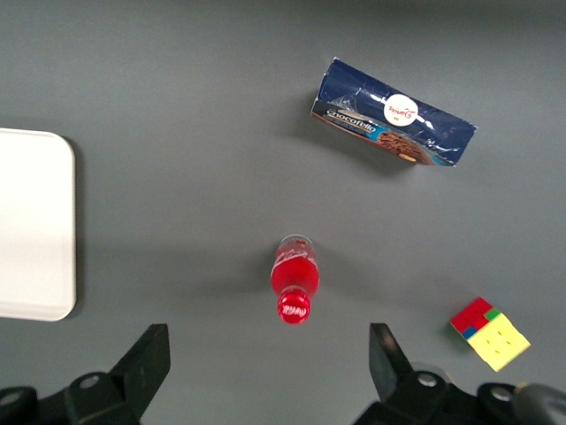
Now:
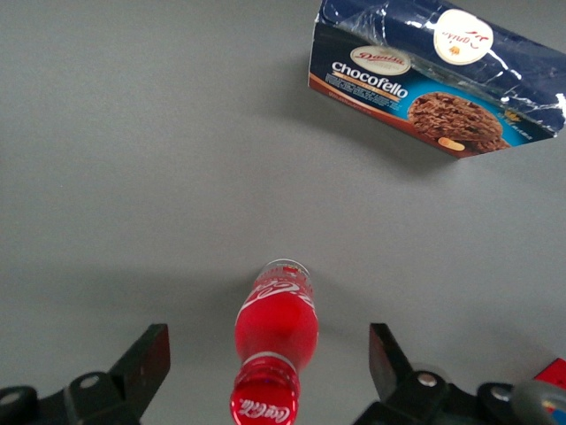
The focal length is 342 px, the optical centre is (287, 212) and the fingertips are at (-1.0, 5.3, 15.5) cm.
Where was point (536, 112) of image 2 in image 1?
[443, 153]
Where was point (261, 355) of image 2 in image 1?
[290, 287]
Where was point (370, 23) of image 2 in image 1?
[348, 102]
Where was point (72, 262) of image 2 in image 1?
[149, 240]
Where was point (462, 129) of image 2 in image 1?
[411, 151]
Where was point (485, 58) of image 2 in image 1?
[413, 123]
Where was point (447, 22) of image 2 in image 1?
[392, 102]
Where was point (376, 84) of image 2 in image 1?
[355, 123]
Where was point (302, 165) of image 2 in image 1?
[307, 170]
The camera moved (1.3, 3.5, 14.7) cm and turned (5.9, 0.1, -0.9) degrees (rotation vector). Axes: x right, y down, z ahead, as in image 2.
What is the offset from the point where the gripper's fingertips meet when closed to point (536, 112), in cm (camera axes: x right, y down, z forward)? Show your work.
In image 1: (443, 153)
Lens distortion: small
With the camera's turn undone = (443, 153) rotated by (-5.9, -0.1, 0.9) degrees = (441, 191)
Shift in x = 441 − 536 = -95 px
Pixels from centre = 441 − 287 = 154 px
Depth = (focal length × move right − pixels from centre × move ahead) ÷ shift = (342 × 1.3 − 154 × 14.7) ÷ (-95) = (444.6 − 2263.8) ÷ (-95) = -1819.2 ÷ (-95) = 19.1 cm
Right of the camera ≈ 14.1 cm
Down from the camera ≈ -5.7 cm
From the fingertips = (right, down, depth) − fingertips = (14.1, -5.7, 19.1) − (-1.0, 5.3, 15.5) = (15.1, -11.0, 3.6) cm
Between the fingers? no
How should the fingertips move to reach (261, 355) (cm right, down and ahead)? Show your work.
In image 1: (290, 287)
Lens distortion: small
With the camera's turn undone = (290, 287) rotated by (-5.9, -0.1, 0.9) degrees = (288, 325)
Shift in y = 325 − 355 = -30 px
Pixels from centre = 325 − 212 = 113 px
Depth = (focal length × move down − pixels from centre × move ahead) ÷ shift = (342 × 3.5 − 113 × 14.7) ÷ (-30) = (1197 − 1661.1) ÷ (-30) = -464.1 ÷ (-30) = 15.5 cm
Right of the camera = (x − centre x) × depth ÷ focal length = (261 − 287) × 15.5 ÷ 342 = -1.2 cm
Down from the camera = (y − centre y) × depth ÷ focal length = (355 − 212) × 15.5 ÷ 342 = 6.5 cm
From the fingertips = (right, down, depth) − fingertips = (-1.2, 6.5, 15.5) − (-1.0, 5.3, 15.5) = (-0.2, 1.2, 0.0) cm
Between the fingers? maybe
